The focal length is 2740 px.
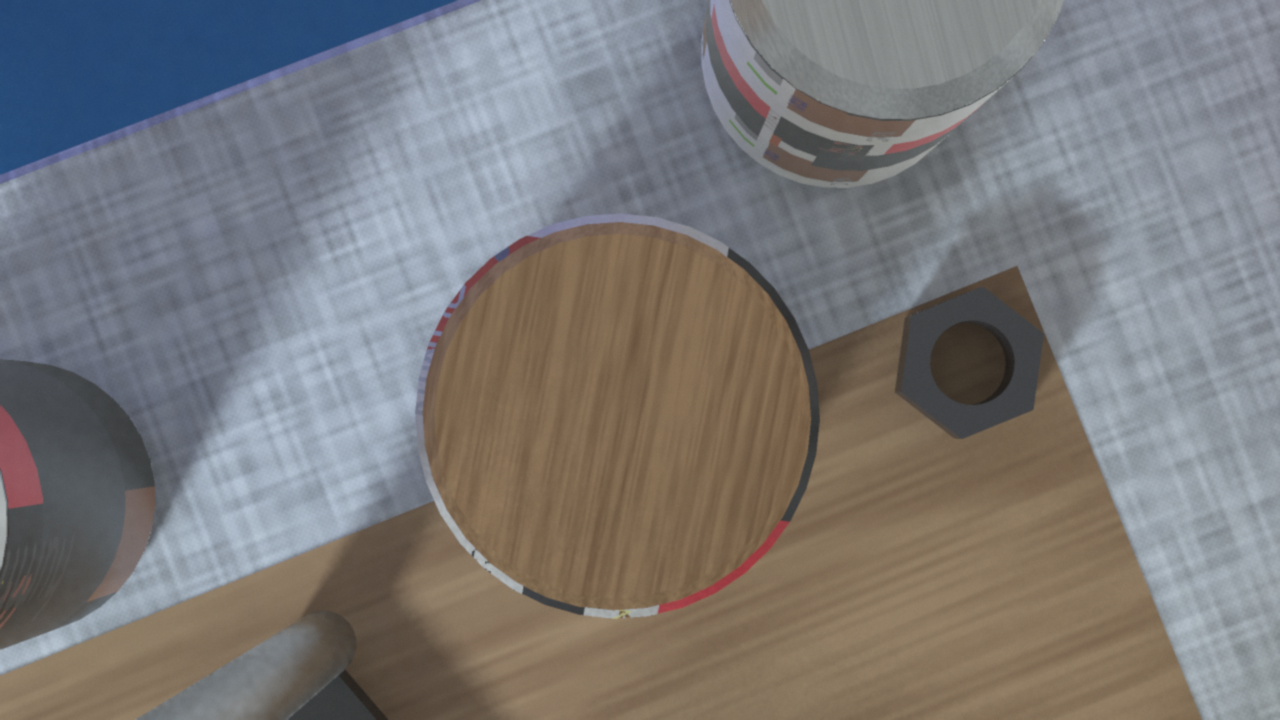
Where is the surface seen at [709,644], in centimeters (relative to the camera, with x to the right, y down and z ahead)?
(1.4, 5.6, 53.8)

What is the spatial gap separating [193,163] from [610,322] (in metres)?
0.149

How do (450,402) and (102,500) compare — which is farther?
(102,500)

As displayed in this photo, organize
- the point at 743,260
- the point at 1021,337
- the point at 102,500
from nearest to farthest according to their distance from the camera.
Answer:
the point at 743,260 < the point at 102,500 < the point at 1021,337

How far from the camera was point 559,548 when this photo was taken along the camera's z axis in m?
0.421

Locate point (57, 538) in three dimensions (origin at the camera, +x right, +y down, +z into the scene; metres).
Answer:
(-0.095, 0.029, 0.446)

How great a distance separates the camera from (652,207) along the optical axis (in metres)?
0.540

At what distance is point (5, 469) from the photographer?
1.355 feet

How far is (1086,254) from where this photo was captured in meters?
0.540

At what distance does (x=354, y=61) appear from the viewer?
0.541m

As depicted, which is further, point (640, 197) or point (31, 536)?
point (640, 197)

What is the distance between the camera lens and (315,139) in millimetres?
540

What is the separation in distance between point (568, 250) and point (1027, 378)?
0.446 feet

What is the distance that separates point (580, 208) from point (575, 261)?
11.9 centimetres

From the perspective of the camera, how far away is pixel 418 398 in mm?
441

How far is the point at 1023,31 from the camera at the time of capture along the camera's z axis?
0.407 m

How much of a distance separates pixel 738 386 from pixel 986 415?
0.381 ft

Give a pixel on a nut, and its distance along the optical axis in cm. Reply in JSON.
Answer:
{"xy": [1012, 342], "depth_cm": 52.6}
